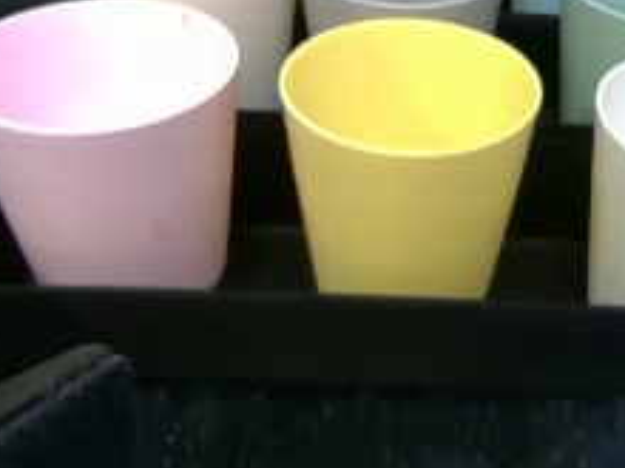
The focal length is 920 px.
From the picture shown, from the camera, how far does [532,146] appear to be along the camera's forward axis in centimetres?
32.7

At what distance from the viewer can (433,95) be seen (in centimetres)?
30.6

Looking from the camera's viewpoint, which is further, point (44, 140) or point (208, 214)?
point (208, 214)

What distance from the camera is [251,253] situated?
34.8cm

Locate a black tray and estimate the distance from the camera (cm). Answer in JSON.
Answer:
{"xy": [379, 324], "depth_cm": 27.6}

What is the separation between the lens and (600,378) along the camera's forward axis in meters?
0.282

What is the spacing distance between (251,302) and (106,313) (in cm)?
4.1

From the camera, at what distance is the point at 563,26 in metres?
0.348

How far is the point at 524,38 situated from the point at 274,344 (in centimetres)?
19.0

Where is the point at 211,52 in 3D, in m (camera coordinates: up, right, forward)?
(0.058, -0.031, 0.302)

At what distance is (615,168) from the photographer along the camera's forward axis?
10.08 inches

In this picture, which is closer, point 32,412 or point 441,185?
point 32,412

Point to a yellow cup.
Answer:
(410, 151)

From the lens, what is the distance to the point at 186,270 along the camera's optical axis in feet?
1.011

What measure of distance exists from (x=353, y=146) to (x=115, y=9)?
107 millimetres

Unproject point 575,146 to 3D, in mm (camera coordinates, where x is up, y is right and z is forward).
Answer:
(31, 94, 322)

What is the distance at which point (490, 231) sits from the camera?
27.6 cm

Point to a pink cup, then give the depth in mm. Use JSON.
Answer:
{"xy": [95, 140], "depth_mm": 258}

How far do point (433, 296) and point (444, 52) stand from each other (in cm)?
7.9

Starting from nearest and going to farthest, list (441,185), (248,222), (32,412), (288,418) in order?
(32,412)
(441,185)
(288,418)
(248,222)
